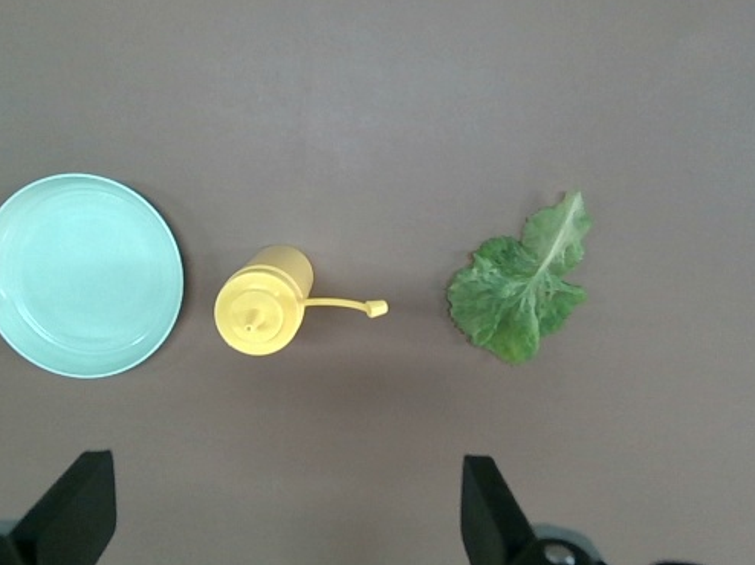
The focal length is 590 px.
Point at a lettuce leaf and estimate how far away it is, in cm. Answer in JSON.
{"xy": [511, 298], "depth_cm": 56.4}
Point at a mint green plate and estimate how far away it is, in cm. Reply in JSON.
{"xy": [80, 271], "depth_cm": 57.9}
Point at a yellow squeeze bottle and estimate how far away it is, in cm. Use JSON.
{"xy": [260, 304], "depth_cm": 41.0}
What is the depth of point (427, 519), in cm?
61.3
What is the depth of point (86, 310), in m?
0.58
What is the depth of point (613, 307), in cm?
58.1
